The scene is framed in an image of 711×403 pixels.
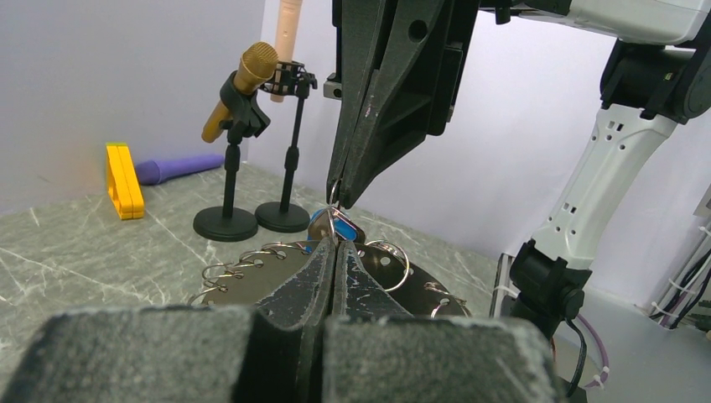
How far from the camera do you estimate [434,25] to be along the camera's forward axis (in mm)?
155

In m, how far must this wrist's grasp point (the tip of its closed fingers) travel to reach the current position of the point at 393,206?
0.726

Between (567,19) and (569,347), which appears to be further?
(569,347)

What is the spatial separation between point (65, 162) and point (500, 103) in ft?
2.597

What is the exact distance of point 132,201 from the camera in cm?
59.1

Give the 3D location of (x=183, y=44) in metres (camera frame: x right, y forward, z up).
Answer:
(-0.341, 0.714, 0.315)

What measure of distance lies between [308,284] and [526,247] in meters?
0.460

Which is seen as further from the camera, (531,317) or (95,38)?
(95,38)

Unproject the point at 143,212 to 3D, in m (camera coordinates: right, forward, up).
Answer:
(-0.356, 0.607, -0.015)

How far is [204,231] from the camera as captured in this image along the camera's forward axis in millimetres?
607

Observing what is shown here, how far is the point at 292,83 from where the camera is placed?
635 mm

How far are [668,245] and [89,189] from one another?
107.0 centimetres

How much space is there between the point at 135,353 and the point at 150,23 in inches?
30.58

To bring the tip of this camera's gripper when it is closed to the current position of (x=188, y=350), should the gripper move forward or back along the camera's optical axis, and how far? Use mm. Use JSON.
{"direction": "back", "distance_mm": 118}

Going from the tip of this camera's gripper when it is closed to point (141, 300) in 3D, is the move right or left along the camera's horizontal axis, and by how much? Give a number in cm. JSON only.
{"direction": "left", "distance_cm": 25.7}

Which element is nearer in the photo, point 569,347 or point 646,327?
point 569,347

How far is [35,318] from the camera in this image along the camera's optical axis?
387 millimetres

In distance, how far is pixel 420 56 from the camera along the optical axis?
17.8cm

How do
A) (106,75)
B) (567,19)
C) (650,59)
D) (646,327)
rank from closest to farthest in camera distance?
(567,19) → (650,59) → (106,75) → (646,327)

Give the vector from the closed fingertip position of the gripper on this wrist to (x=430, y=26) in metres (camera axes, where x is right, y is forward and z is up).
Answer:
(0.039, 0.005, 0.093)

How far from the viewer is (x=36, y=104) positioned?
53.4 centimetres

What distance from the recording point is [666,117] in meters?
0.376

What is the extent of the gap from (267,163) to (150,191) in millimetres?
344

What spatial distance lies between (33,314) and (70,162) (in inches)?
12.31

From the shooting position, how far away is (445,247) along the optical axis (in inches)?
30.62

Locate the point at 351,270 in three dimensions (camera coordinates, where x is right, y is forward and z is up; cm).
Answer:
(-0.1, 10.6, -2.0)

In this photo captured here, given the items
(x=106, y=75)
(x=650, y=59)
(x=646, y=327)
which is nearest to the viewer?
(x=650, y=59)
